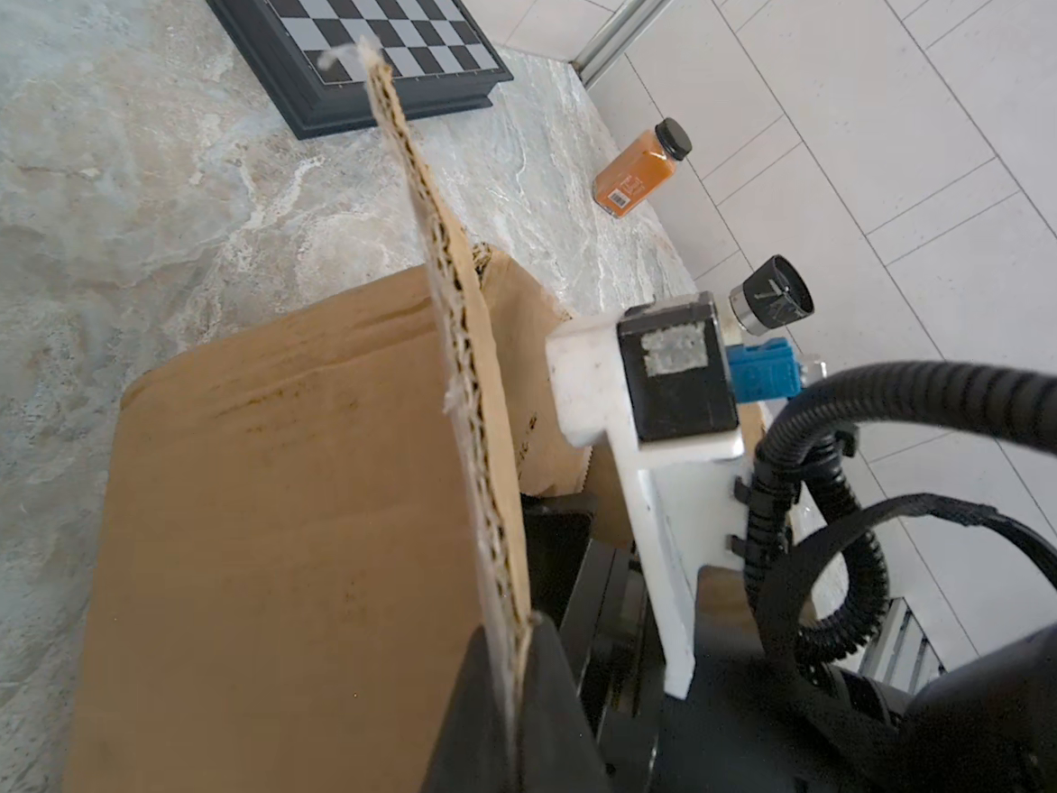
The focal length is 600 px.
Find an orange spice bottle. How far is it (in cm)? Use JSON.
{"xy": [657, 150], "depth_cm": 62.4}
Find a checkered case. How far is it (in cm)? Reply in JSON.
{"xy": [290, 7], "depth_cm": 44.0}
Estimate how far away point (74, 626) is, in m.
0.239
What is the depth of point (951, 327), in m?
0.639
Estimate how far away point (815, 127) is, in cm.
69.6
